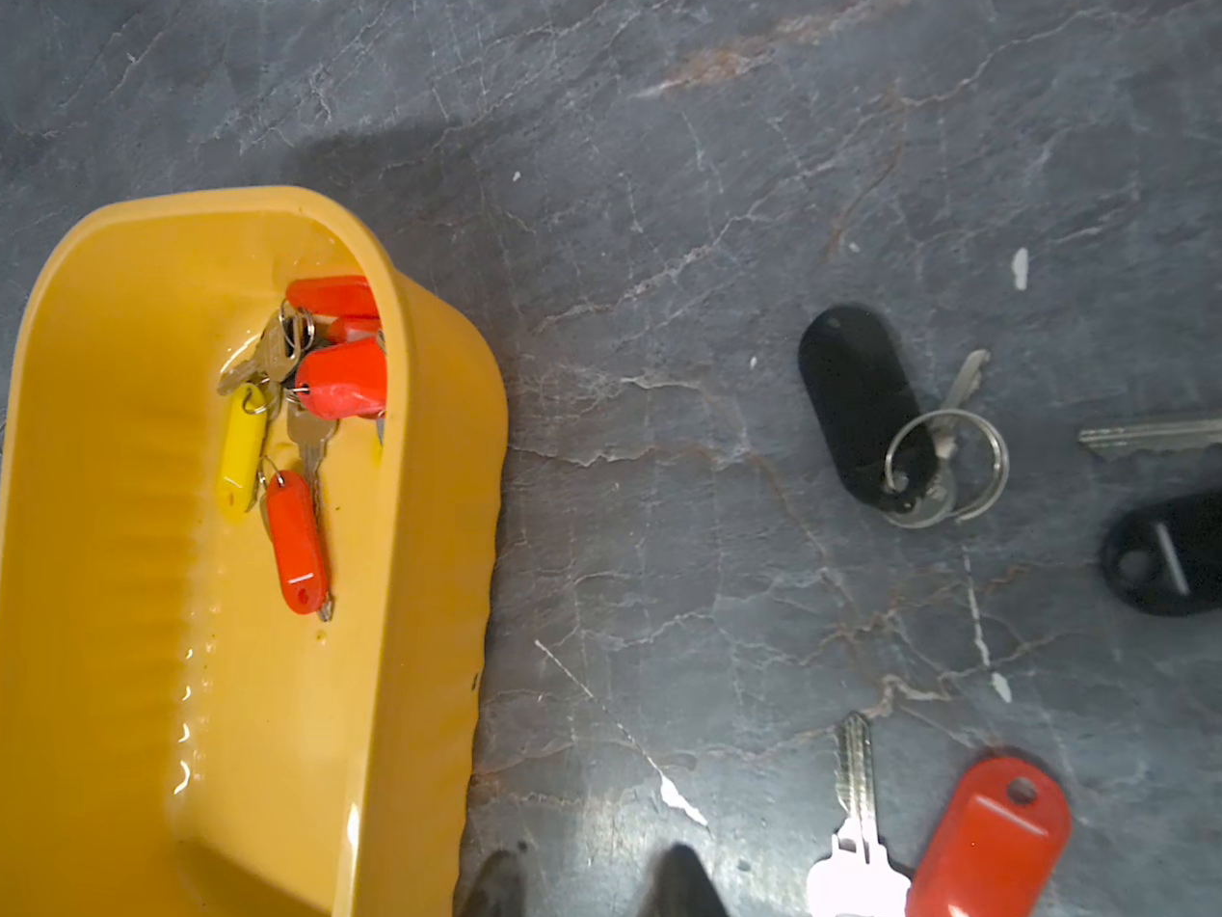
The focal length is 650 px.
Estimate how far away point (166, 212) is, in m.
0.18
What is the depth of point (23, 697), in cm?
21.3
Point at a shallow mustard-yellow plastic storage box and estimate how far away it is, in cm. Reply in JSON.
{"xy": [226, 754], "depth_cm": 25.4}
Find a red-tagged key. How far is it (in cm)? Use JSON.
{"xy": [297, 541], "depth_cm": 23.0}
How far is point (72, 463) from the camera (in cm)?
22.0
